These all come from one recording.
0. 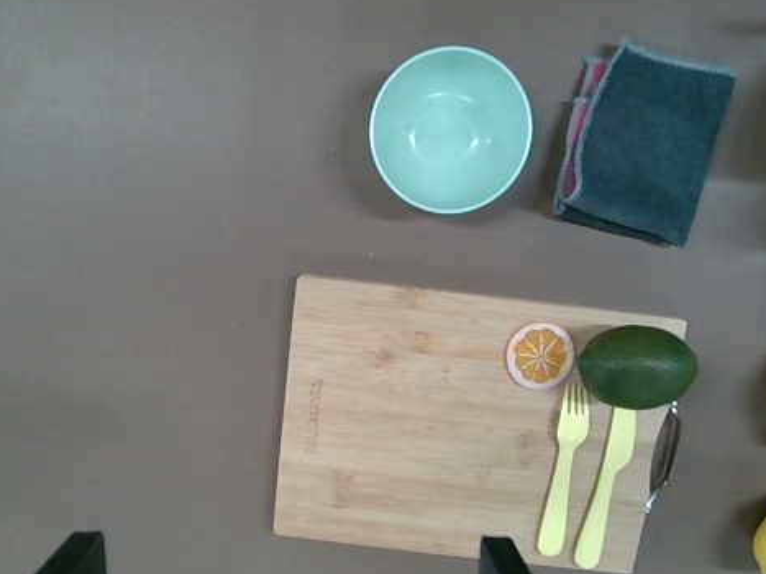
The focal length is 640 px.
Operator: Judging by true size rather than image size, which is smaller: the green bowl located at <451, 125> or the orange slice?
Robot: The orange slice
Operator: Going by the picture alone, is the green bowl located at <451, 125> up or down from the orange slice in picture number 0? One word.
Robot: Up
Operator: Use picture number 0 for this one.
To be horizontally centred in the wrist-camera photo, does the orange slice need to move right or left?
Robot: Left
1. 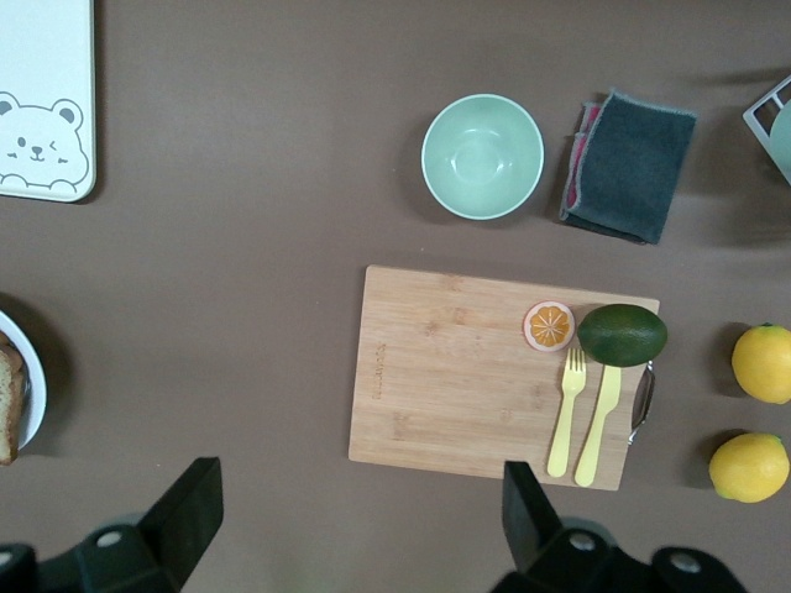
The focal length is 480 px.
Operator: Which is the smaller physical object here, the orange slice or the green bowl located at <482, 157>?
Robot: The orange slice
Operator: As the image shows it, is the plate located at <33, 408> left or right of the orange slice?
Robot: Left
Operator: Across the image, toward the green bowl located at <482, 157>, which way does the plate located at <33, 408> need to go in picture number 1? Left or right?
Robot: Right
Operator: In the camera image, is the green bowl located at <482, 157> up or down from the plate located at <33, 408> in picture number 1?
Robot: Up
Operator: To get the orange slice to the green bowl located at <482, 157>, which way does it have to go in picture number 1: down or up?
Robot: Up
